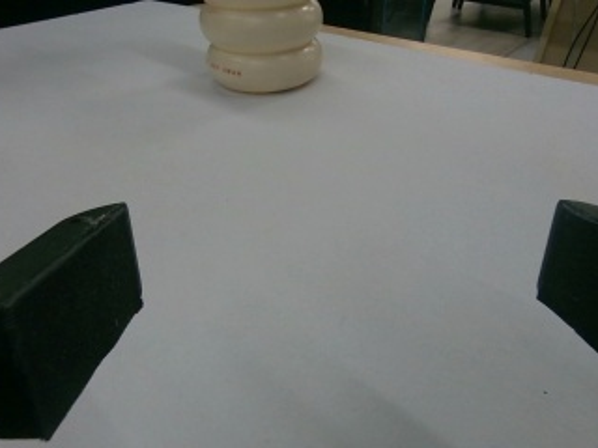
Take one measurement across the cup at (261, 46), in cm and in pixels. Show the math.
Physical size: about 9.5 cm
Edge pixels: (208, 46), (320, 46)
Size in the image = 320 - 208 = 112 px
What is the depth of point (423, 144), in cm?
27.2
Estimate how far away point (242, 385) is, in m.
0.142
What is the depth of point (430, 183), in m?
0.235
